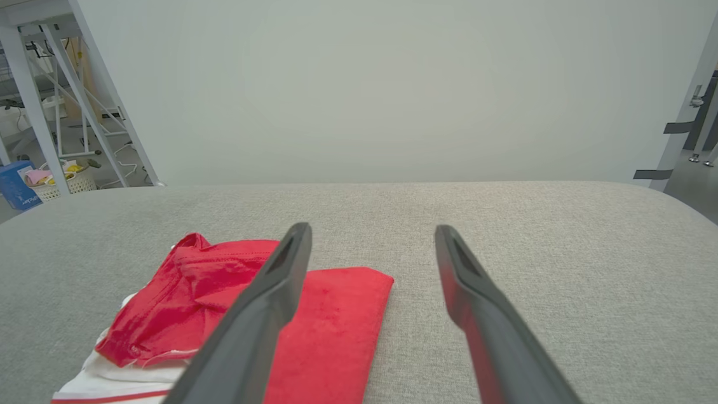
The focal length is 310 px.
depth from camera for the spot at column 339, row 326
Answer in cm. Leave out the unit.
22
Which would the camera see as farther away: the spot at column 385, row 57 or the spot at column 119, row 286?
spot at column 385, row 57
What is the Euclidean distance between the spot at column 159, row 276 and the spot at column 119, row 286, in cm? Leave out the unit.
9
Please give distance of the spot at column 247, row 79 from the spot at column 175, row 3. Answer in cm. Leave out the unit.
19
